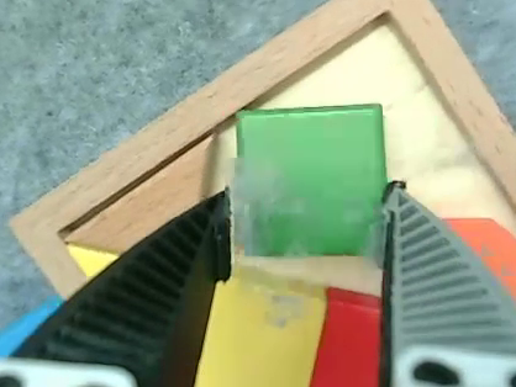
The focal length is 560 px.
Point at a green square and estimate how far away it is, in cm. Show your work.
Position in the image: (311, 180)
Edges: (231, 187), (386, 178)
Span in the image = √((386 − 231)² + (187 − 178)²) = 155 px
Real span ≈ 3.5 cm
Depth = focal length × real span ÷ span in the image = 560 × 3.5 ÷ 155 = 12.6 cm
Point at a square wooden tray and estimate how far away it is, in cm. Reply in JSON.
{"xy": [449, 56], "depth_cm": 13.2}
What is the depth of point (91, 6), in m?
0.145
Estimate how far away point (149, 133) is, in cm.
14.0
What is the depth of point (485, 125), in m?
0.134
